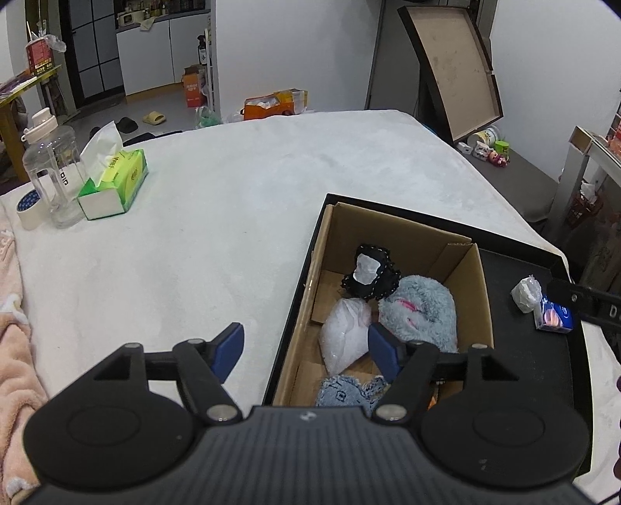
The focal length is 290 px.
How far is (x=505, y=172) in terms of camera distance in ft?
2.11

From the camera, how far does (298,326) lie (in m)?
0.19

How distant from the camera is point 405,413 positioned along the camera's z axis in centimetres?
5.8

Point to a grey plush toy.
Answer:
(421, 310)

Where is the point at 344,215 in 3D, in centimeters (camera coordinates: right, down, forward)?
(3.6, -4.0, 26.8)

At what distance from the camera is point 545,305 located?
29.4 centimetres

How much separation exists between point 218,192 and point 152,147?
0.27 m

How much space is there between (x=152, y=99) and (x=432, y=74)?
230.4 centimetres

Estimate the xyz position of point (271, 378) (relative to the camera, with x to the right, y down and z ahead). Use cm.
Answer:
(-3.0, 10.3, 23.2)

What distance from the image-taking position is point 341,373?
0.800ft

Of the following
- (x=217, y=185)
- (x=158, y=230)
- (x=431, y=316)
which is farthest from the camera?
(x=217, y=185)

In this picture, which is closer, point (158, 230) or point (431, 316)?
point (431, 316)

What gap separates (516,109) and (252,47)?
4.043 ft

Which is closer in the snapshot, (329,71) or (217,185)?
(217,185)

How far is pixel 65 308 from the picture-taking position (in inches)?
11.08

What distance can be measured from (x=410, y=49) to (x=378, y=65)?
30.9cm

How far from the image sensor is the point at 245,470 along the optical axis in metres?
0.04

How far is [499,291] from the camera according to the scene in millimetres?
332

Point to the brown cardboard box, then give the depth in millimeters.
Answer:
[403,237], 269 millimeters
